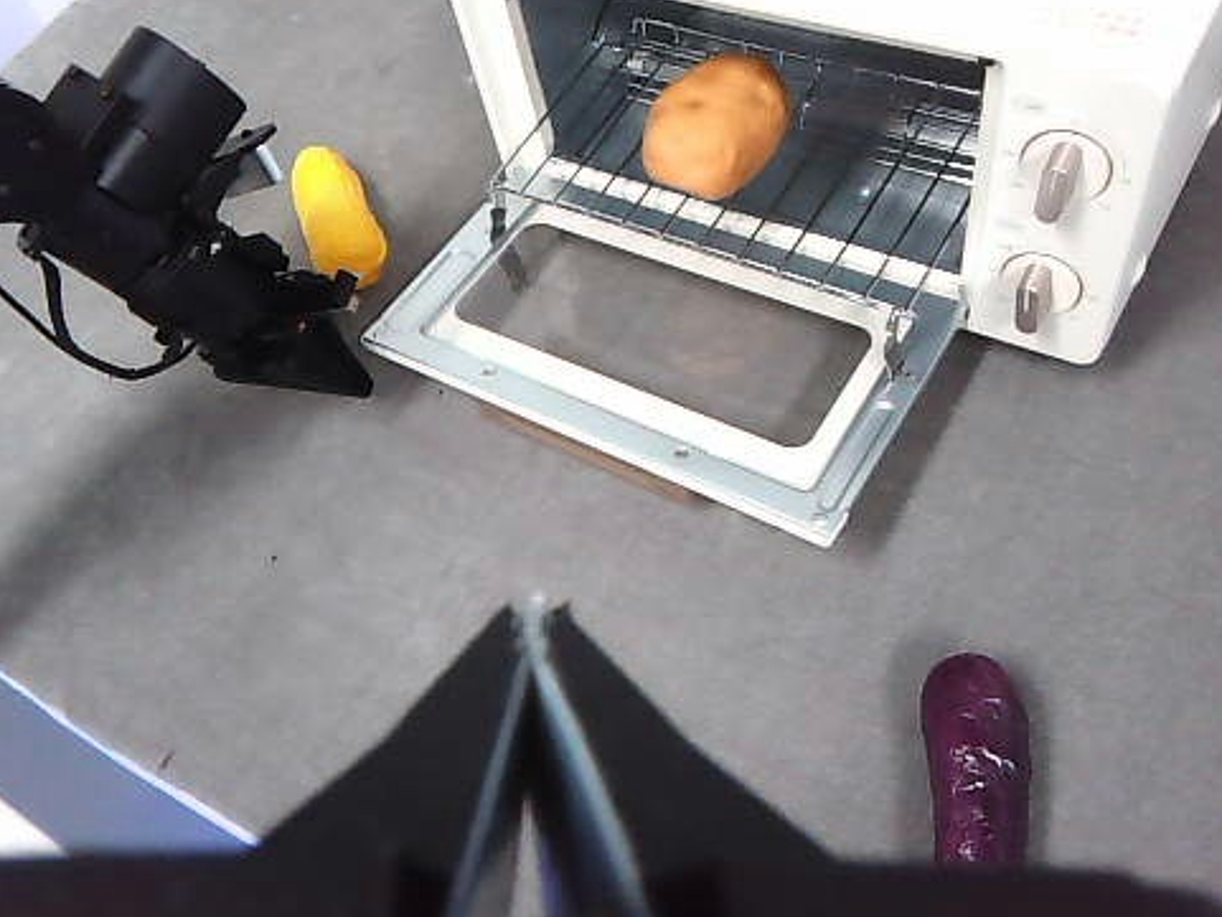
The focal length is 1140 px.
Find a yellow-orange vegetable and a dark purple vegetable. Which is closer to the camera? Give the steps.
Yellow-orange vegetable: at (336, 212), depth: about 73.5 cm
Dark purple vegetable: at (974, 753), depth: about 46.4 cm
Comparison: 46.4 < 73.5
Answer: dark purple vegetable
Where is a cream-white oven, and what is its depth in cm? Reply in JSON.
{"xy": [1131, 34], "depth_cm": 45.8}
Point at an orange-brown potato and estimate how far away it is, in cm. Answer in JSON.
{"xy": [715, 123], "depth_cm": 58.0}
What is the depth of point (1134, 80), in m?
0.447
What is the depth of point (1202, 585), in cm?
52.7
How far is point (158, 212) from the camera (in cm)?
54.8
